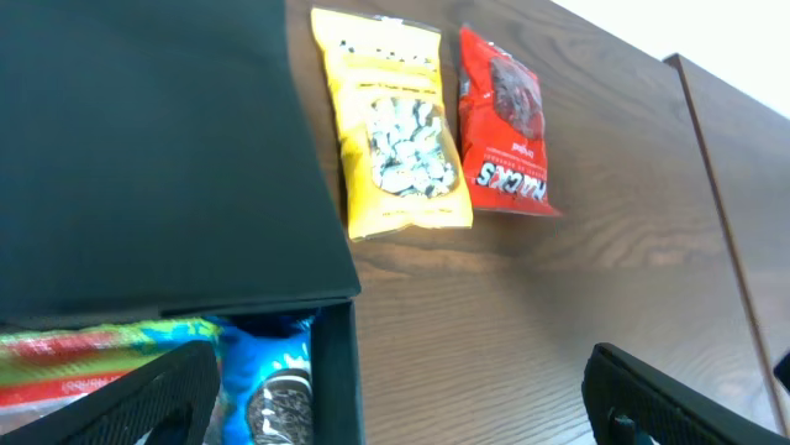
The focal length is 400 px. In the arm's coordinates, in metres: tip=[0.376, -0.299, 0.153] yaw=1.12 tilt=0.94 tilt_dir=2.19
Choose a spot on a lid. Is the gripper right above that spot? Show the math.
Lid: at (168, 215)
Spot straight below the gripper: (262, 361)
Offset right in the picture ≈ -0.048 m
Offset up in the picture ≈ 0.057 m
Picture right, in the arm's axes = (cos(yaw), sin(yaw)) = (cos(1.12), sin(1.12)) = (0.436, 0.900)
Picture up, in the arm's axes = (-sin(yaw), cos(yaw)) = (-0.900, 0.436)
Move = offset right * picture right + offset up * picture up = -0.048 * (0.436, 0.900) + 0.057 * (-0.900, 0.436) = (-0.072, -0.018) m
Target = tip + move = (0.376, -0.299) + (-0.072, -0.018) = (0.304, -0.317) m
Distance to move = sqrt((-0.072)^2 + (-0.018)^2) = 0.074 m
Lined up (within 0.02 m)? 0.074 >= 0.02, so no
